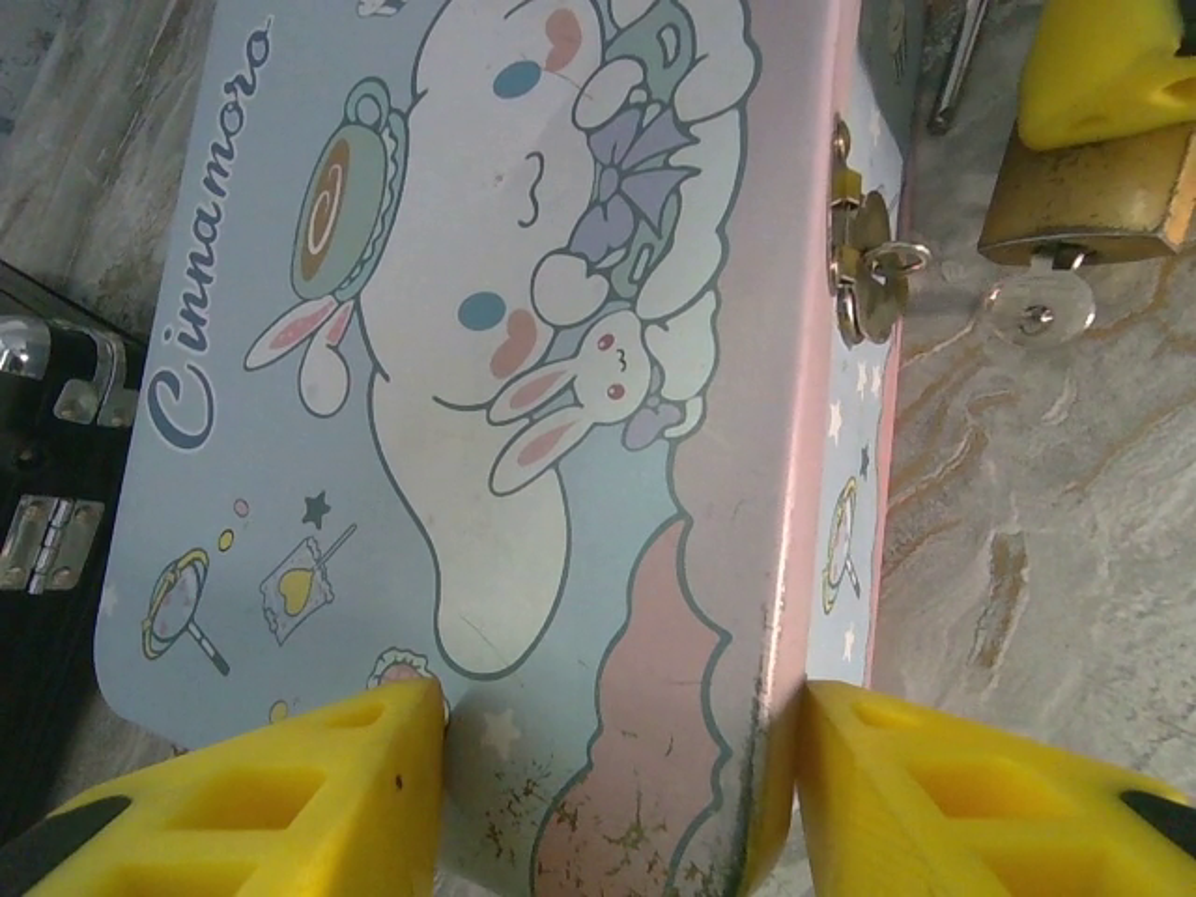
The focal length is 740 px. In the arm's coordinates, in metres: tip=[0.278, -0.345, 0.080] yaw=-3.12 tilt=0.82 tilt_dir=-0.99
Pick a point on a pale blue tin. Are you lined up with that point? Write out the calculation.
Pale blue tin: at (505, 372)
Spot straight below the gripper: (617, 725)
Error right in the picture ≈ -0.009 m
Error up in the picture ≈ 0.045 m
Picture right, in the arm's axes = (cos(yaw), sin(yaw)) = (cos(-3.12), sin(-3.12)) = (-1.000, -0.022)
Picture up, in the arm's axes = (-sin(yaw), cos(yaw)) = (0.022, -1.000)
Move = error right · picture right + error up · picture up = -0.009 · (-1.000, -0.022) + 0.045 · (0.022, -1.000) = (0.010, -0.045) m
Goal = tip + move = (0.278, -0.345) + (0.010, -0.045) = (0.288, -0.390) m
Length of the move = √(0.010² + (-0.045)²) = 0.046 m
Lined up (within 0.02 m)? 0.046 ≥ 0.02, so no
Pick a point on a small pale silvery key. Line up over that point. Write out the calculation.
Small pale silvery key: at (1039, 311)
Spot straight below the gripper: (617, 725)
Error right in the picture ≈ 0.054 m
Error up in the picture ≈ 0.068 m
Picture right, in the arm's axes = (cos(yaw), sin(yaw)) = (cos(-3.12), sin(-3.12)) = (-1.000, -0.022)
Picture up, in the arm's axes = (-sin(yaw), cos(yaw)) = (0.022, -1.000)
Move = error right · picture right + error up · picture up = 0.054 · (-1.000, -0.022) + 0.068 · (0.022, -1.000) = (-0.053, -0.069) m
Goal = tip + move = (0.278, -0.345) + (-0.053, -0.069) = (0.225, -0.414) m
Length of the move = √((-0.053)² + (-0.069)²) = 0.087 m
Already lined up (within 0.02 m)? 0.087 ≥ 0.02, so no
